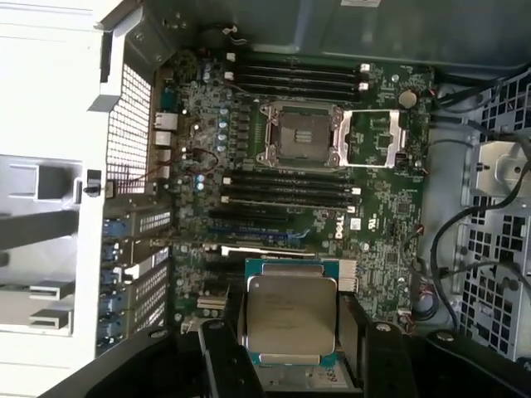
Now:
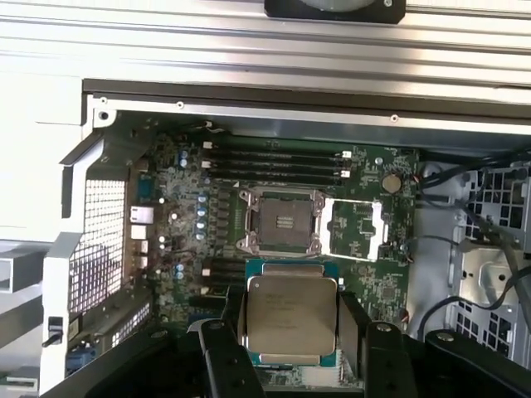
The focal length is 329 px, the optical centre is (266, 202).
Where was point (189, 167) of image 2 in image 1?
[211, 81]
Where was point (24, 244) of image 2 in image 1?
[47, 161]
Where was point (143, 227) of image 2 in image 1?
[168, 133]
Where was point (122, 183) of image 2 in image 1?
[149, 86]
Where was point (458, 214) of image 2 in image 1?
[471, 134]
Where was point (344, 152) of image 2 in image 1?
[363, 65]
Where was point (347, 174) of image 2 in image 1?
[365, 86]
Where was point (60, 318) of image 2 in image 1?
[99, 172]
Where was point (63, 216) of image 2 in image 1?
[102, 81]
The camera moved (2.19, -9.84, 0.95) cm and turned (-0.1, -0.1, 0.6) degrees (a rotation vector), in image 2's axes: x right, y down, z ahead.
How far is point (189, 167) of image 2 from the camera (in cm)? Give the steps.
In image 1: (211, 81)
Lens distortion: small
Without the rotation = (211, 81) rotated by (0.1, 0.1, -0.6) degrees = (210, 81)
Shift in y = 81 - 167 = -86 px
Pixels from centre = 81 - 202 = -121 px
Depth = (focal length * move down - pixels from centre * move ahead) / shift = (329 * (-9.84) - (-121) * 0.95) / (-86) = (-3237.36 - (-114.95)) / (-86) = -3122.41 / (-86) = 36.3 cm
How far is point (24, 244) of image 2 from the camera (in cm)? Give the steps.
In image 1: (47, 161)
Lens distortion: small
Without the rotation = (47, 161) rotated by (0.1, 0.1, -0.6) degrees = (47, 163)
Shift in y = 163 - 244 = -81 px
Pixels from centre = 163 - 202 = -39 px
Depth = (focal length * move down - pixels from centre * move ahead) / shift = (329 * (-9.84) - (-39) * 0.95) / (-81) = (-3237.36 - (-37.05)) / (-81) = -3200.31 / (-81) = 39.5 cm
